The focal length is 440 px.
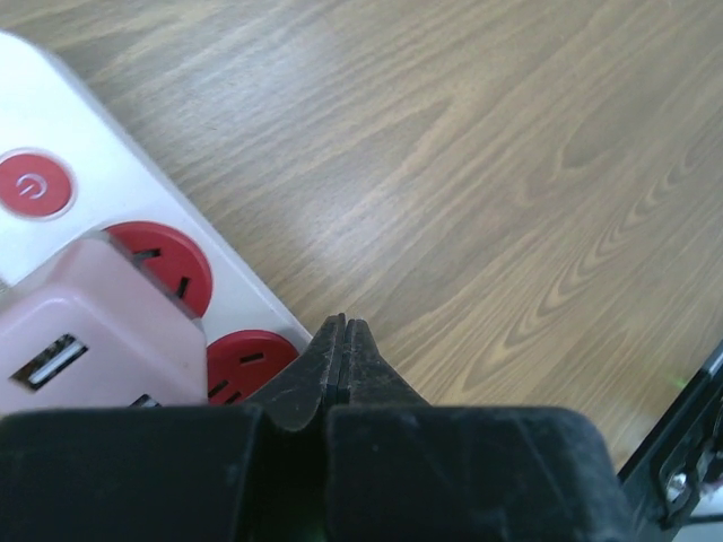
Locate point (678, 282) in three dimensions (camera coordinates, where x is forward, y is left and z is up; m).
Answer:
(0.343, -0.246, -0.004)

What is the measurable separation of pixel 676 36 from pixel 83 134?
344mm

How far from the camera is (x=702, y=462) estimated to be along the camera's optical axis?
409 mm

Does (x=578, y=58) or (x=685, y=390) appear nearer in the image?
(x=578, y=58)

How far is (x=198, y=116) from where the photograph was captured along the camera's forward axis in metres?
0.15

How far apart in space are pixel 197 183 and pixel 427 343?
0.13m

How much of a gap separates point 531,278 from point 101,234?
0.22 metres

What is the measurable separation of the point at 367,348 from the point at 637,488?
0.38 meters

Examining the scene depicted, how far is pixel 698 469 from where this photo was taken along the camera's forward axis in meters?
0.41

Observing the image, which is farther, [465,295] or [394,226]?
[465,295]

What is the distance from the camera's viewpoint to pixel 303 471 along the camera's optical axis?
0.05 m

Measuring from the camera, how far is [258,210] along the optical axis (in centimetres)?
16.8

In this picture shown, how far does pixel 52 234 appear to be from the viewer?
0.11 meters

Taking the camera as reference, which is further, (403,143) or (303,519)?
(403,143)

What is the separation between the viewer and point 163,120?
146mm

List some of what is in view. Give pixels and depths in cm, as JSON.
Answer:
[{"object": "pink plug", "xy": [96, 332], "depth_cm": 8.5}, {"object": "socket", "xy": [69, 113], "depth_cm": 10.6}]

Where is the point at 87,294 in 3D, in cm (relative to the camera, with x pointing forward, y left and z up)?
(8.5, 5.4, -0.3)

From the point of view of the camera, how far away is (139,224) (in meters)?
0.12
